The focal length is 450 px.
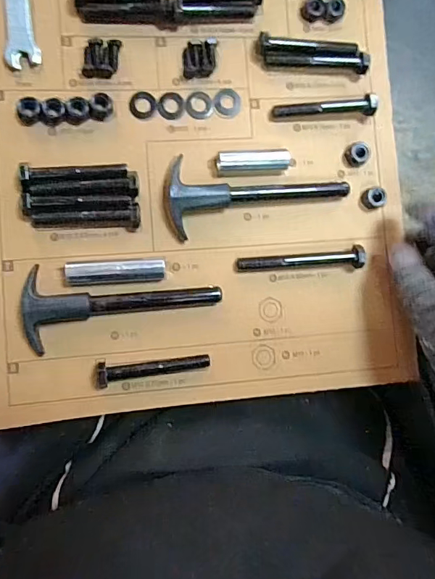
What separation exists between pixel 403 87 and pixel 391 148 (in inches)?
2.00

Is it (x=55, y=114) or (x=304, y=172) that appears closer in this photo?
(x=55, y=114)

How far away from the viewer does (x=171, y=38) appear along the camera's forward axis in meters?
0.314

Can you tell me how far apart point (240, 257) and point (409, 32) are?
0.735 feet

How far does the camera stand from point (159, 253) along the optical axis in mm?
312

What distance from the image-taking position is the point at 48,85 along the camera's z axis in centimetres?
29.8

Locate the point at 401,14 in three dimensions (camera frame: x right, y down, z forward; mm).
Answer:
(143, -215, 342)

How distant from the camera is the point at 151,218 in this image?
12.35 inches

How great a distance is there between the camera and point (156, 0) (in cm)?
29.9

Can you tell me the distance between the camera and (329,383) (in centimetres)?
33.1

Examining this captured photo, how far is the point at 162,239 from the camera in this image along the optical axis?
0.314 meters

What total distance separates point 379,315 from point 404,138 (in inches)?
5.45

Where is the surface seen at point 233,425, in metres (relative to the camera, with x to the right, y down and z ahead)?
(0.011, 0.098, 0.333)

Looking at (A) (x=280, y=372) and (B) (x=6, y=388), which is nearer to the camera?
(B) (x=6, y=388)

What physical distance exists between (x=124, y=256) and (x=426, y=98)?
0.266 metres

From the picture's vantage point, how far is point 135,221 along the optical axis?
0.299 meters

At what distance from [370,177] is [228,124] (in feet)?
0.375

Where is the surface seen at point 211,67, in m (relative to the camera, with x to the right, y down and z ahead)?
(-0.005, -0.161, 0.315)

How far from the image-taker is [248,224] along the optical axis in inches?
12.75

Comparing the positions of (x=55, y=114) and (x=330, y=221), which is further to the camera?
(x=330, y=221)

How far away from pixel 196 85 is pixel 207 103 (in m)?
0.015
